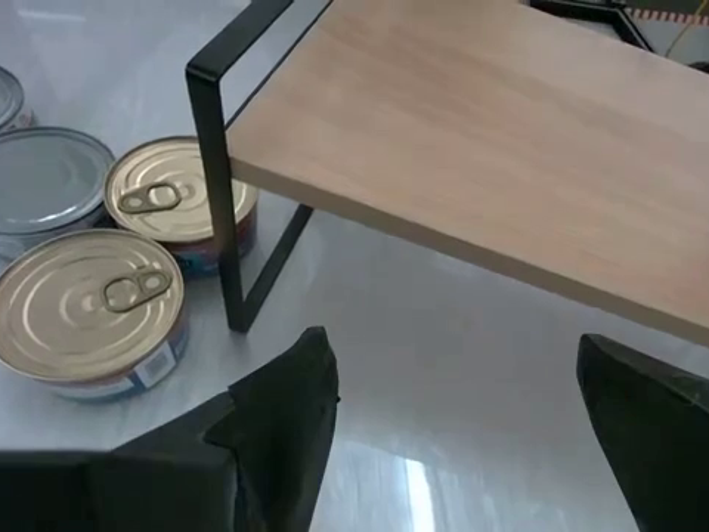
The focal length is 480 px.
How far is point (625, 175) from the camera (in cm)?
21.7
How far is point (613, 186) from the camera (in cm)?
21.1
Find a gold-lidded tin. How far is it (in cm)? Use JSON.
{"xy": [84, 325], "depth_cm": 23.3}
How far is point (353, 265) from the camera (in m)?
0.340
